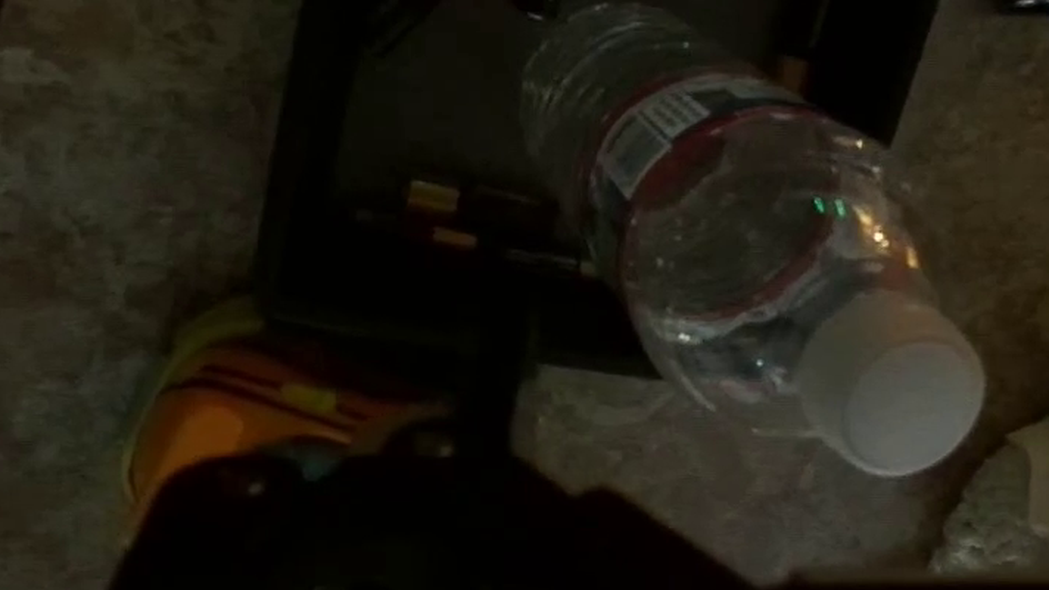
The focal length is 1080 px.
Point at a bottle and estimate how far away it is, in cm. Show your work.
Pixel: (735, 210)
Edges: (630, 312), (886, 158)
Apparent size = √((886 - 630)² + (312 - 158)²) = 299 px
Actual size ≈ 5.6 cm
Depth = focal length · actual size / apparent size = 1080 · 5.6 / 299 = 20.2 cm
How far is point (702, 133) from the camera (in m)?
0.212
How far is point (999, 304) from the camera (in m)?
0.410
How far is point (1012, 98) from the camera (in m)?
0.385
